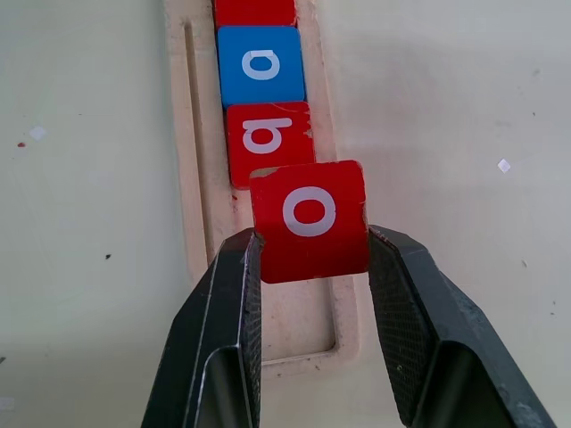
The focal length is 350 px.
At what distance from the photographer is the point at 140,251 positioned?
0.413ft

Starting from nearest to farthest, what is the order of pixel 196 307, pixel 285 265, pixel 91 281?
pixel 196 307 < pixel 285 265 < pixel 91 281

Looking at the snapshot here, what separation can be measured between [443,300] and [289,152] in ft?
0.260

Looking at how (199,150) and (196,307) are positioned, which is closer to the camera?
(196,307)

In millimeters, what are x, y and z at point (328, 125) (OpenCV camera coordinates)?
(18, -35, 138)

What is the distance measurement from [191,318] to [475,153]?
133 millimetres

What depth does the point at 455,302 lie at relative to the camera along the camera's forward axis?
6.4 centimetres

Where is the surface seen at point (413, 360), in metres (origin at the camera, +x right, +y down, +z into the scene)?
(0.025, 0.028, 0.066)

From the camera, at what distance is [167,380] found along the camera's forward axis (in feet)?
0.184

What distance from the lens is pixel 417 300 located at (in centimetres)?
6.5

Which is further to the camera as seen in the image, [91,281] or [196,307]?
[91,281]

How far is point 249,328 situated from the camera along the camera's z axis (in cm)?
6.6

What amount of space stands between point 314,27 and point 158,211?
97mm

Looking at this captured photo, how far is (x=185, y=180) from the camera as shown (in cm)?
12.9

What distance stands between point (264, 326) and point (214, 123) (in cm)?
7.6

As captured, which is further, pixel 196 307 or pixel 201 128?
pixel 201 128

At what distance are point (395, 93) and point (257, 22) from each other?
0.062 m

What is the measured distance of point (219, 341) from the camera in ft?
0.198

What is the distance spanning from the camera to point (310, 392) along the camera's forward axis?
0.122 m

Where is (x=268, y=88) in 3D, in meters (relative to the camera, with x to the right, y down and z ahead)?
(-0.005, -0.047, 0.130)

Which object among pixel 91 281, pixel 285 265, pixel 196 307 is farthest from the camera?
pixel 91 281

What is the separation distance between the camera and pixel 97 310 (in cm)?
12.2

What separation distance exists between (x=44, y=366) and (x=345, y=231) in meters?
0.112
